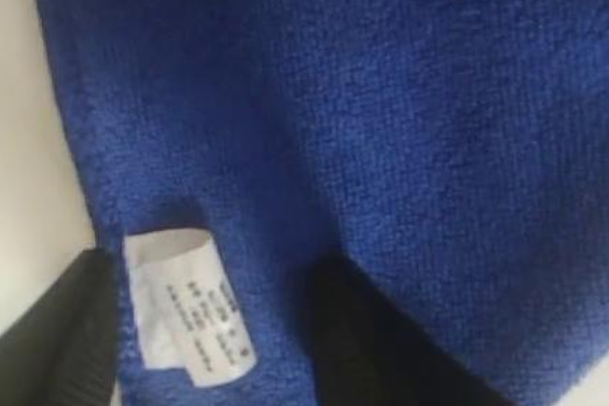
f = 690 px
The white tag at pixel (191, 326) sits 11.7 cm from the camera.
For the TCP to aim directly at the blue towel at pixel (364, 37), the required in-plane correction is 2.5 cm right and 4.6 cm up.
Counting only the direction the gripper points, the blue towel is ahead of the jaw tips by 0.9 cm.
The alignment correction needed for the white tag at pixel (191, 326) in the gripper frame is 0.4 cm left and 0.1 cm down.
